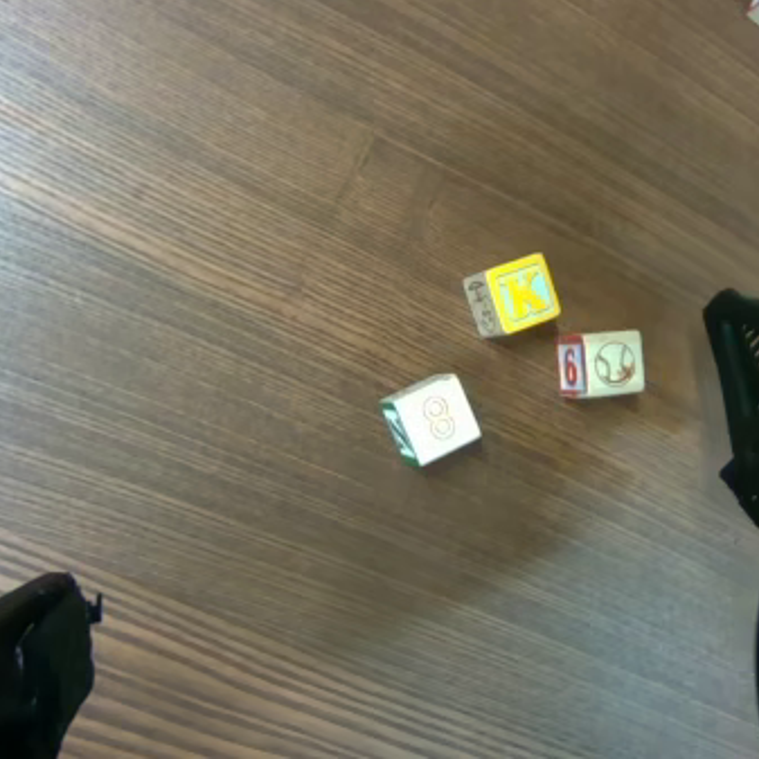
How far does the hand need to go straight ahead to be even with the yellow cube near (514, 300)? Reply in plain English.
Answer: The axial distance from the jaws to the yellow cube near (514, 300) is 22.9 cm.
How far does the hand need to go straight ahead to be even with the baseball cube near (597, 356)? Reply in plain English.
Answer: The axial distance from the jaws to the baseball cube near (597, 356) is 22.8 cm.
For the baseball cube near (597, 356), what's the left/right correction for the gripper? Reply in plain English.
Answer: The horizontal offset in the image from the tool tip to the baseball cube near (597, 356) is 6.9 cm to the right.
Tell me the sideways distance I'd have to cover to line up with the yellow cube near (514, 300). Reply in plain English.
Answer: The horizontal offset in the image from the tool tip to the yellow cube near (514, 300) is 3.0 cm to the right.
